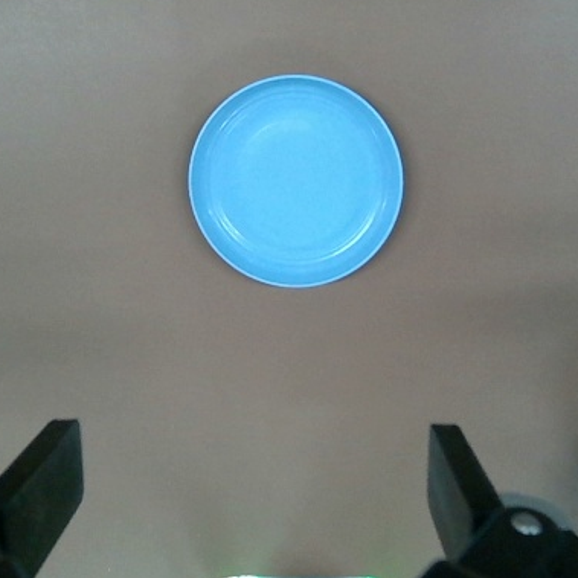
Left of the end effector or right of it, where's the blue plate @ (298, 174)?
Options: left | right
right
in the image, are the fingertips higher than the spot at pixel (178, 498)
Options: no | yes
yes
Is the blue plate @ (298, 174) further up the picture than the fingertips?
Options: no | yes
yes
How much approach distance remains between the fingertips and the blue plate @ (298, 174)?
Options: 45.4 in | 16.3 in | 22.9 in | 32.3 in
16.3 in
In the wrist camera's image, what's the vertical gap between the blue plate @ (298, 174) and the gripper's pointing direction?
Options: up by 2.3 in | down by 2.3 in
up by 2.3 in
